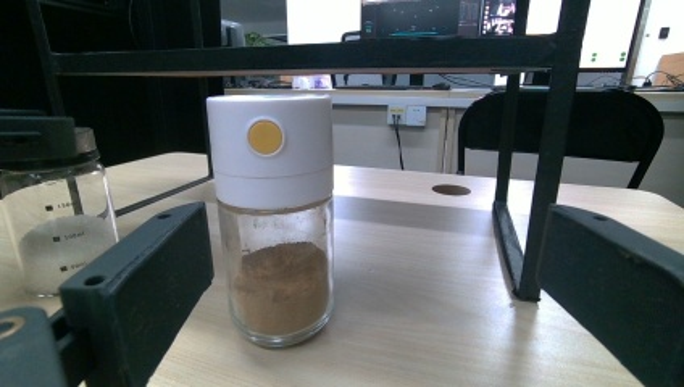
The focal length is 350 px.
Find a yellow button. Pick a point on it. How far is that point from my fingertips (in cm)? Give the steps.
Where the fingertips would meet: at (369, 213), depth ≈ 11.2 cm
Yellow button: at (265, 137), depth ≈ 17.9 cm
Ahead = object depth - fingertip depth = 17.9 - 11.2 = 6.7 cm
Right of the fingertips ≈ -4.8 cm
Down from the fingertips ≈ -3.5 cm
Distance = √(ahead² + right² + down²) = √(6.7² + (-4.8)² + (-3.5)²) = 9.0 cm
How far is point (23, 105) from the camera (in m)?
1.153
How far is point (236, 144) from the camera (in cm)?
18.2
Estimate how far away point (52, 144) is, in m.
0.245
